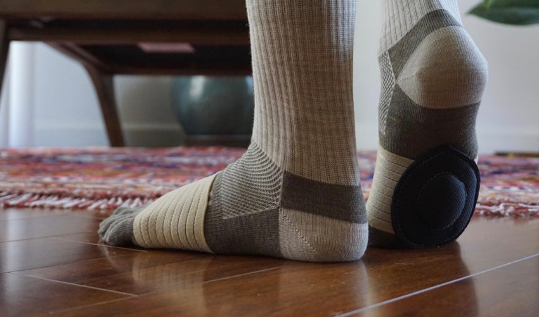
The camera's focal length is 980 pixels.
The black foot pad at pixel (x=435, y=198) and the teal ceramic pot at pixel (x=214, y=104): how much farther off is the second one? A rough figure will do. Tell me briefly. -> About 1.8 m further away.
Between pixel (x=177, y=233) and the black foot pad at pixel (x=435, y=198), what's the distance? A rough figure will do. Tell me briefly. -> Around 0.2 m.
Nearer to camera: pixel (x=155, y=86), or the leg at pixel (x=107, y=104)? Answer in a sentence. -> The leg at pixel (x=107, y=104) is closer.
